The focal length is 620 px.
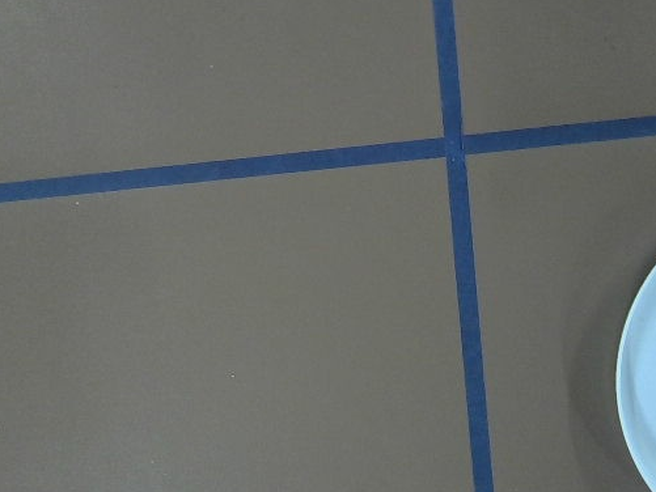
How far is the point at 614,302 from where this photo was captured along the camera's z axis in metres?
0.313

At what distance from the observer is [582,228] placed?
313 millimetres

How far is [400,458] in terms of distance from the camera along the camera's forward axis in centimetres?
32.2

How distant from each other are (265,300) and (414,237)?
0.085 metres

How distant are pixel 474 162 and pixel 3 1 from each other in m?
0.261

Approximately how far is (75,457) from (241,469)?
3.63 inches

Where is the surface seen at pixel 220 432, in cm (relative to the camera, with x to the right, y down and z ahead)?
(-5.8, 10.0, 32.9)

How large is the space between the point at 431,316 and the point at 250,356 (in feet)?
0.320

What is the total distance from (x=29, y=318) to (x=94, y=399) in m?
0.057

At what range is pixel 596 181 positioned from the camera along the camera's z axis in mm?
312

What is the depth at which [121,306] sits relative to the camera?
0.330 meters

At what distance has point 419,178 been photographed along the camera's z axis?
318 mm

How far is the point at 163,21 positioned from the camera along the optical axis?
32.4 centimetres

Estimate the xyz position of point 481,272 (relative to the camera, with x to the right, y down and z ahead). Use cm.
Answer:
(7.9, 1.4, 31.7)

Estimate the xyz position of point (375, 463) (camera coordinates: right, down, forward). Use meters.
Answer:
(0.025, 0.115, 0.323)

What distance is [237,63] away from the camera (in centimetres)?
32.2

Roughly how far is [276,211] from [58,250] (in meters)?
0.120

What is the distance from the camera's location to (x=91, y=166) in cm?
32.9
